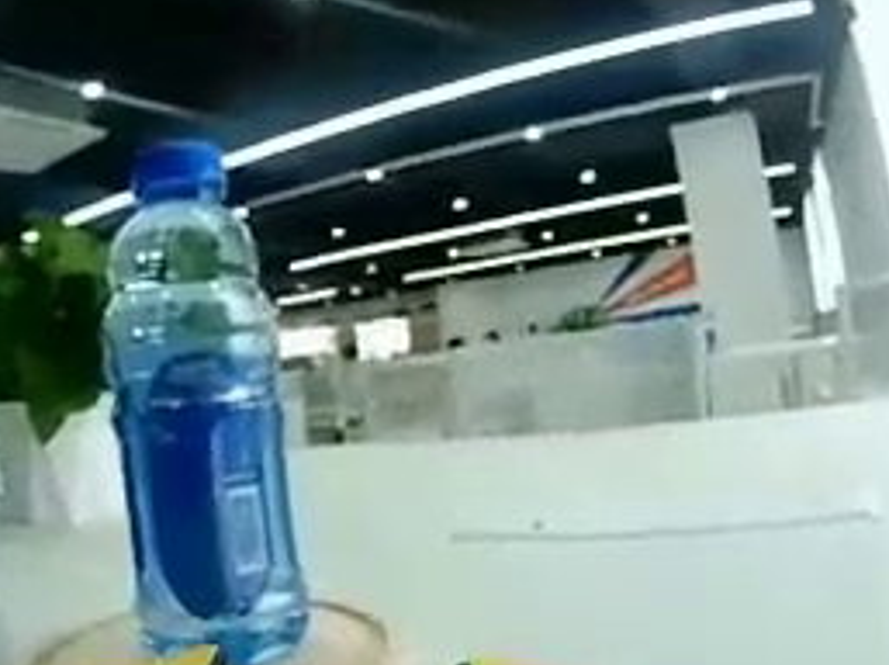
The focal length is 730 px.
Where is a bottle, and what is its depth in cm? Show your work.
Location: (191, 334)
Edge pixels: (115, 416), (277, 398)
Apparent span = sqrt((277 - 115)^2 + (416 - 398)^2) = 163 px
Real span: about 6.1 cm
Distance = focal length * real span / apparent span = 730 * 6.1 / 163 = 27.3 cm
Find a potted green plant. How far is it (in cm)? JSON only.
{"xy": [36, 292], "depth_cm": 63.8}
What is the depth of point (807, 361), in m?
2.55
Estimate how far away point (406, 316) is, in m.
5.17
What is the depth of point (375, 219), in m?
5.27
